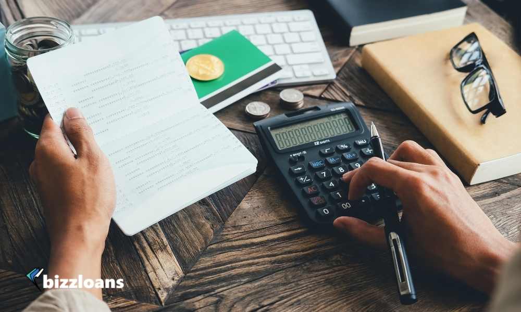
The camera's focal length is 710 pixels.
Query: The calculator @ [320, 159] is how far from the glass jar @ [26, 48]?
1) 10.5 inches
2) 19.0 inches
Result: 1
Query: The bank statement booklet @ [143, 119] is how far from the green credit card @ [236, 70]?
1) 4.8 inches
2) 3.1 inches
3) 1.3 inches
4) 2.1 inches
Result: 1
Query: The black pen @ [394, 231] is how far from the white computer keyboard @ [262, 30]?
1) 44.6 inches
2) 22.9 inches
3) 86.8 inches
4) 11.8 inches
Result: 4
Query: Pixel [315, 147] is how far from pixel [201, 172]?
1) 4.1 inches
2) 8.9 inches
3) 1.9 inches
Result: 1
